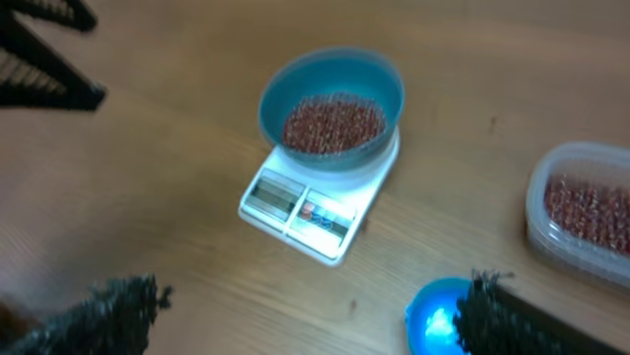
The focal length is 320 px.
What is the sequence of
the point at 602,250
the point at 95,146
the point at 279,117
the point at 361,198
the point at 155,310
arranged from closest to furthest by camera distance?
the point at 155,310, the point at 602,250, the point at 361,198, the point at 279,117, the point at 95,146

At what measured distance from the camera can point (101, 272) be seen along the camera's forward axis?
418 millimetres

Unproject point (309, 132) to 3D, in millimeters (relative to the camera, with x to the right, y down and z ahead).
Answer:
(-3, -55, 405)

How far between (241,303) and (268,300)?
32 millimetres

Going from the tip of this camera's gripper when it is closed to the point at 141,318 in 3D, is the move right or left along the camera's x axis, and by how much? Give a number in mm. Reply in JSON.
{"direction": "left", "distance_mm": 46}

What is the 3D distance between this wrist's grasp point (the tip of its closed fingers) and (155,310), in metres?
0.048

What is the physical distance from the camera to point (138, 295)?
0.085 meters

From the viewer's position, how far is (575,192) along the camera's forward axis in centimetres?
32.1

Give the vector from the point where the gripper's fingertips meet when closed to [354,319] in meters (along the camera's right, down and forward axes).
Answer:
(0.045, 0.115, 0.239)

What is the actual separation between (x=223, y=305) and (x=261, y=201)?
0.130 m

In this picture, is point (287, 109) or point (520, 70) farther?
point (520, 70)

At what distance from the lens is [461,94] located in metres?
0.467

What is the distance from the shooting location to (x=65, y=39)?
78.4 cm

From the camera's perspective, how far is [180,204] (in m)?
0.453

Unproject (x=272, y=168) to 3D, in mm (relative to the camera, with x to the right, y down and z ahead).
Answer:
(-54, -10, 430)

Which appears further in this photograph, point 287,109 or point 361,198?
point 287,109

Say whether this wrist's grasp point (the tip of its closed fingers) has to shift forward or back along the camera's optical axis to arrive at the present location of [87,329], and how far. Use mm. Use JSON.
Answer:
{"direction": "back", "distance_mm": 29}

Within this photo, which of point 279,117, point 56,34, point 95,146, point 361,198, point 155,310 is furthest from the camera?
point 56,34

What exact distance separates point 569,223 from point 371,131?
0.722ft

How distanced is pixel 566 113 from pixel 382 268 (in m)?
0.323

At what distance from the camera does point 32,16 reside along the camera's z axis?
236mm

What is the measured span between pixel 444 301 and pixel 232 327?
0.737ft

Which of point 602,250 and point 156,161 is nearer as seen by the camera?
point 602,250

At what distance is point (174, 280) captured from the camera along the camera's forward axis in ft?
1.294

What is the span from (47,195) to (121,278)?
23.2cm

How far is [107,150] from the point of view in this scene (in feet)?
1.777

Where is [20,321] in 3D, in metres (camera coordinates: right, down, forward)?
(-0.371, 0.185, 0.402)
